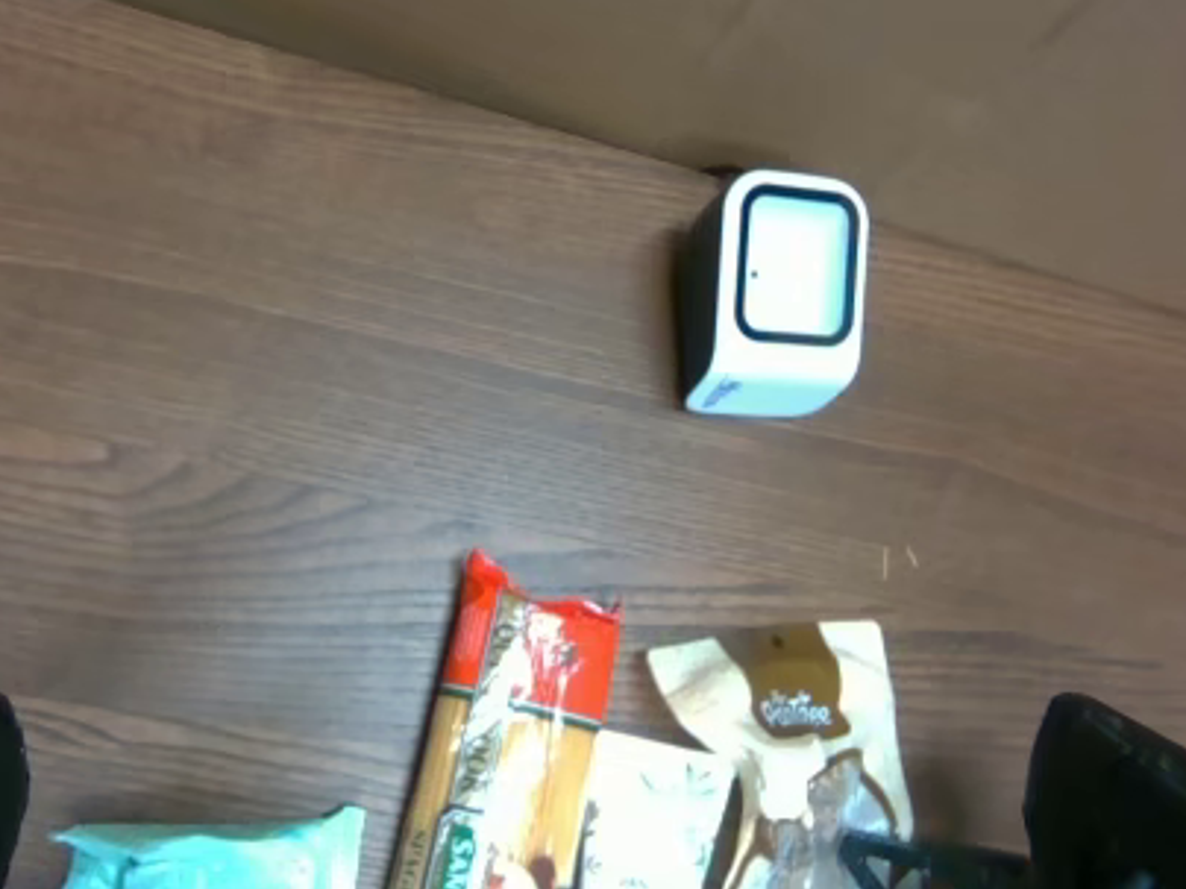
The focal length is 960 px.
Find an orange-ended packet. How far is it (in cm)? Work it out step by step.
Pixel: (497, 802)
Endpoints: (426, 742), (586, 780)
Size in pixels = sqrt((586 - 426)^2 + (780 - 742)^2) = 164 px
Real size: about 8.0 cm
Depth = focal length * real size / size in pixels = 960 * 8.0 / 164 = 46.8 cm
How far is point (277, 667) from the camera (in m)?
0.47
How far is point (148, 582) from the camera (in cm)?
46.3
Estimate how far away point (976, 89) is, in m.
0.52
